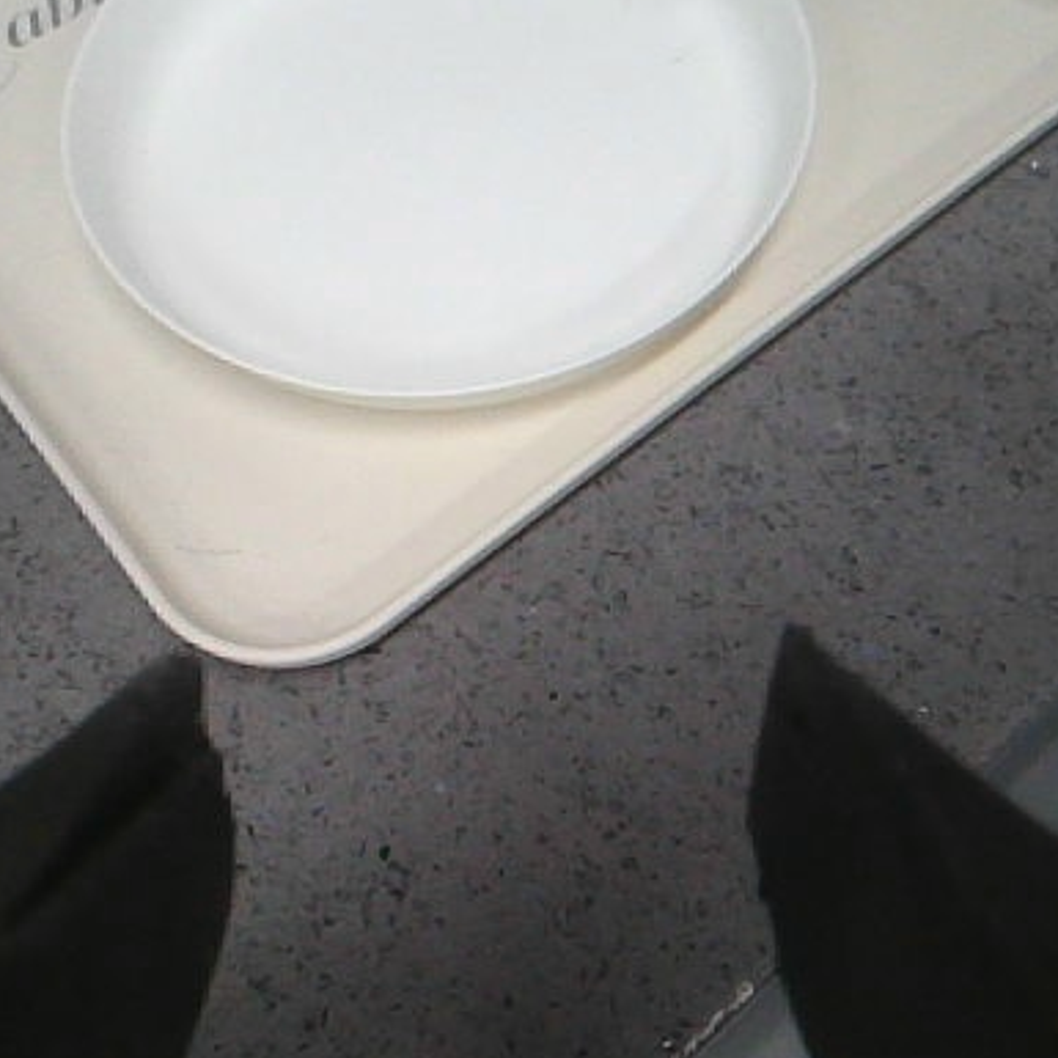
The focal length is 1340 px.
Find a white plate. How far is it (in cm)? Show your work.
Location: (435, 122)
Endpoints: (64, 125), (809, 125)
Size in pixels = 809 − 64 = 745 px
Actual size ≈ 18.1 cm
Depth = focal length × actual size / size in pixels = 1340 × 18.1 / 745 = 32.6 cm
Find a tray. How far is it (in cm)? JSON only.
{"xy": [284, 520], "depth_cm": 29.5}
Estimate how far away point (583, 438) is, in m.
0.300
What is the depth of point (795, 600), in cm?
27.9
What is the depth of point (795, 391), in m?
0.305
